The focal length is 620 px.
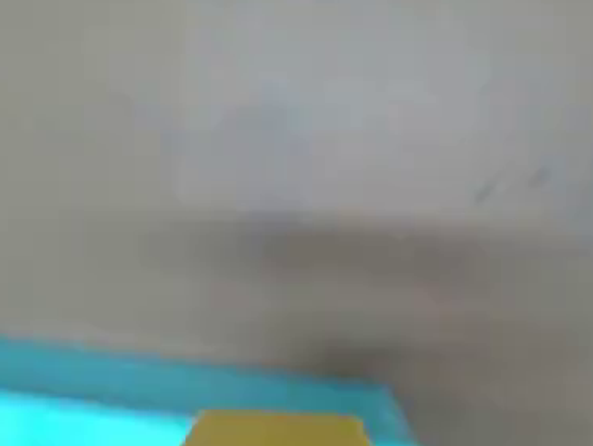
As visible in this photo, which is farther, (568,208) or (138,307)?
(138,307)

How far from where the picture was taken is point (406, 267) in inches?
14.14

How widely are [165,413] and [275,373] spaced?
0.094m

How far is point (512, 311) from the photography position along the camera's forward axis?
0.356 meters

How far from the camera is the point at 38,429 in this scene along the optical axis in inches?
15.30

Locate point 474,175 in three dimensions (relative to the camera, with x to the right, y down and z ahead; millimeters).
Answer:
(102, -27, 351)

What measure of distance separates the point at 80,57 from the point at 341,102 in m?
0.151

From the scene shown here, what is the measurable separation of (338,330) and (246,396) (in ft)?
0.228

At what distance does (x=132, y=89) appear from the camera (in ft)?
1.191

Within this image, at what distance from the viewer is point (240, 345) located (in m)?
0.372

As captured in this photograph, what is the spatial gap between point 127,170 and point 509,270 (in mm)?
231

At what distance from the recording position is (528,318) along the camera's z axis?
356 mm

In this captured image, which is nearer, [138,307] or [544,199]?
[544,199]

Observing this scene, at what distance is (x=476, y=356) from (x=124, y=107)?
25.4cm

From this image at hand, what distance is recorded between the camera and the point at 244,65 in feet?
1.169

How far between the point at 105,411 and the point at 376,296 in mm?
164

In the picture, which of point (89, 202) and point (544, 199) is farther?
point (89, 202)

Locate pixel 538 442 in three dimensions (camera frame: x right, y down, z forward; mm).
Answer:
(150, 135, 363)

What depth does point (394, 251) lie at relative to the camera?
0.359 meters

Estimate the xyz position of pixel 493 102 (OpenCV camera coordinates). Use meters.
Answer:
(0.110, -0.067, 0.346)

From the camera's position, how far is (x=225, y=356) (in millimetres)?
374
